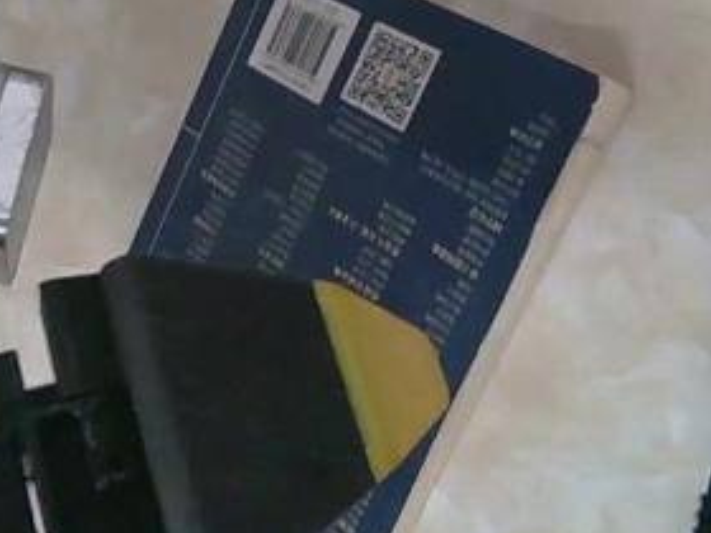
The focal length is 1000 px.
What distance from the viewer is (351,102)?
28.6 cm

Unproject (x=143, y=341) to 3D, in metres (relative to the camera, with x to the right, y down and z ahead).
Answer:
(-0.034, 0.012, 0.160)

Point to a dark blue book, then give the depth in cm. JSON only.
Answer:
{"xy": [372, 196], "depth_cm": 28.2}

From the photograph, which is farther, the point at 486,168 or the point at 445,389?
the point at 486,168

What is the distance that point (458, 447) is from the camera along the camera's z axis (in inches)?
10.84

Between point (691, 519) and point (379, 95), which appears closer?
point (691, 519)

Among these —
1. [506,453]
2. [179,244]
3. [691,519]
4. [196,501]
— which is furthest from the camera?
[179,244]

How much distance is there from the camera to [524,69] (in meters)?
0.256

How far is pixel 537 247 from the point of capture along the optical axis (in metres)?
0.264

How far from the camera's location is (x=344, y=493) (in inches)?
6.49

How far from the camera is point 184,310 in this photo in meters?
0.164

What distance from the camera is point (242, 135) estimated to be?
30.8 centimetres

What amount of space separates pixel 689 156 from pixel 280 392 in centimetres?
13.0

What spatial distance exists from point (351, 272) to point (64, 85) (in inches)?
6.17

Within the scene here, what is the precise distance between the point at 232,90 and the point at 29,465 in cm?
16.9

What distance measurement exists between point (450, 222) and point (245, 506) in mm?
127

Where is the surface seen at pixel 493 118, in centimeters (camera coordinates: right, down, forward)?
(3.6, -3.9, 26.0)

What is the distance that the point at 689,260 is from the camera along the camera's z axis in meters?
0.243
